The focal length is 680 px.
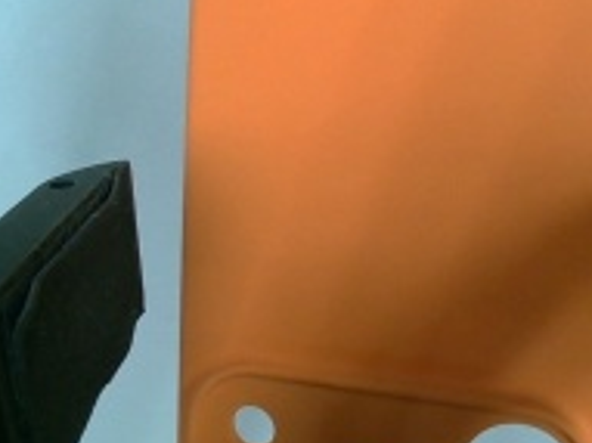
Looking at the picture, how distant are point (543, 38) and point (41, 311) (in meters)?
0.07

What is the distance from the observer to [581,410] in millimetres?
98

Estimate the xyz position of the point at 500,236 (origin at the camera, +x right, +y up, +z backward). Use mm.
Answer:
(31, -2, -98)

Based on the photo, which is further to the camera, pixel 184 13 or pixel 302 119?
pixel 184 13

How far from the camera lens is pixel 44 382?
7.7cm

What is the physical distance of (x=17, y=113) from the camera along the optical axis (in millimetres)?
193

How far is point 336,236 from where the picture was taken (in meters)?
0.10

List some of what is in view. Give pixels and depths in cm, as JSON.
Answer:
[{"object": "case", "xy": [429, 171], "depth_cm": 9.9}]

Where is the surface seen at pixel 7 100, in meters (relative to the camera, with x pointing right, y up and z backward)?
(-0.079, 0.034, -0.193)

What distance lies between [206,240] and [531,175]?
1.99 inches

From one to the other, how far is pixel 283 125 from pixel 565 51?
4.3cm

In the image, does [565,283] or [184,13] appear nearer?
[565,283]

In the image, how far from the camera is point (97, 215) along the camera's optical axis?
89mm

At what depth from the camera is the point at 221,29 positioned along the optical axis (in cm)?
10.3

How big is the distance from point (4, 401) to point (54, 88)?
5.53 inches

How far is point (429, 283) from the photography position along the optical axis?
0.10 m

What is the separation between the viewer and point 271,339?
0.348 feet

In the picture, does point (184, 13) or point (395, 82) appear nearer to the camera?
point (395, 82)
